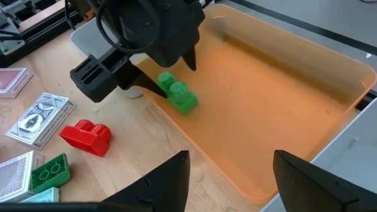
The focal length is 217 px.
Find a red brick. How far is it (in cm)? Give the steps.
Pixel: (86, 136)
Edges: (80, 149), (91, 121)
Apparent size = √((91 − 80)² + (149 − 121)²) = 30 px
Real size ≈ 4.3 cm
Distance = focal length × real size ÷ apparent size = 217 × 4.3 ÷ 30 = 31.1 cm
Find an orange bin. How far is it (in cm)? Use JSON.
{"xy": [276, 87], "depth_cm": 30.6}
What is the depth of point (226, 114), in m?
0.30
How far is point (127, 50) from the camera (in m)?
0.19
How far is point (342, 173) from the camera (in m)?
0.23
